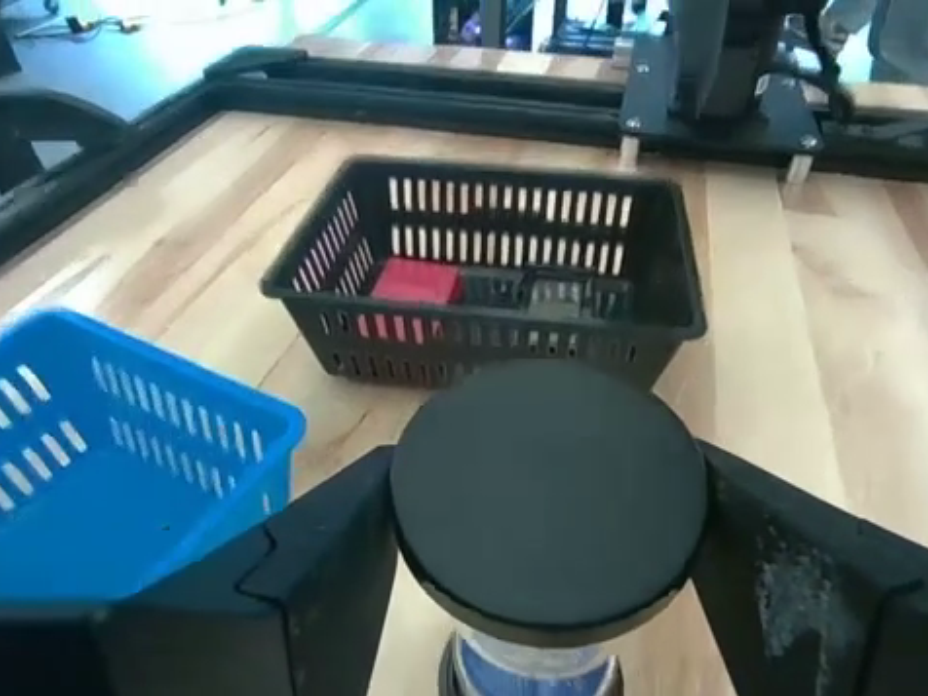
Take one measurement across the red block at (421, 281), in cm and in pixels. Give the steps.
Physical span: about 3.6 cm
Edge pixels: (379, 276), (458, 287)
Span in pixels = sqrt((458 - 379)^2 + (287 - 276)^2) = 80 px
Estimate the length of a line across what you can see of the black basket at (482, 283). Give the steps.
Physical span: about 15.4 cm
Edge pixels: (275, 261), (701, 295)
Span in pixels = sqrt((701 - 275)^2 + (295 - 261)^2) = 427 px
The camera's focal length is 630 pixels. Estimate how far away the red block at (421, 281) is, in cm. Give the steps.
Distance = focal length * physical span / span in pixels = 630 * 3.6 / 80 = 28.4 cm
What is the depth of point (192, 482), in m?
0.216
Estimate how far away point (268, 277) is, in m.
0.224
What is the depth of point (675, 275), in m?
0.243
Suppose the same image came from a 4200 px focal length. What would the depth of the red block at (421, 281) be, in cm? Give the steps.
Distance = focal length * physical span / span in pixels = 4200 * 3.6 / 80 = 189.0 cm
